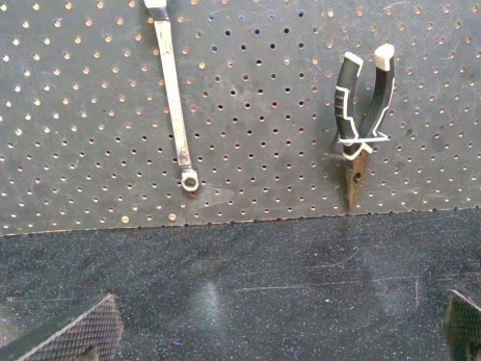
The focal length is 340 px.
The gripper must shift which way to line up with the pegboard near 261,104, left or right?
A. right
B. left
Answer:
B
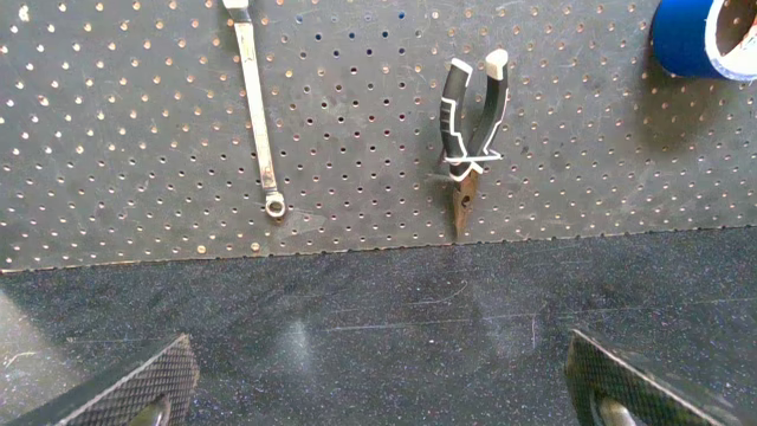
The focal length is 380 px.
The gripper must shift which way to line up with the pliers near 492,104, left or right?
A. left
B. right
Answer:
B
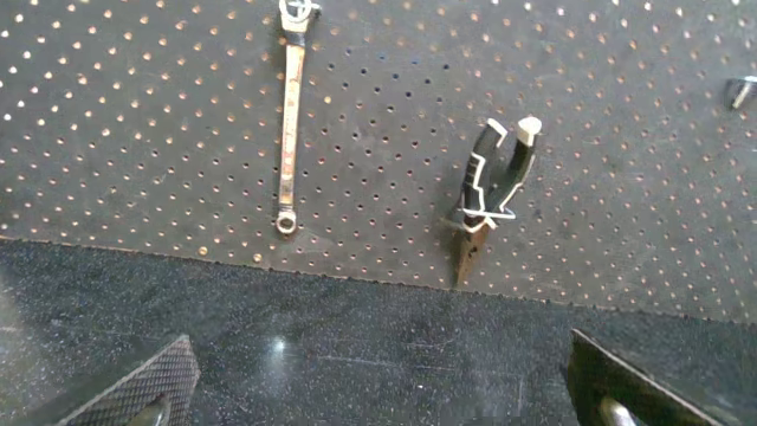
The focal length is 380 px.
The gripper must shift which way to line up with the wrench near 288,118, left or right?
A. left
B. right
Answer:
A
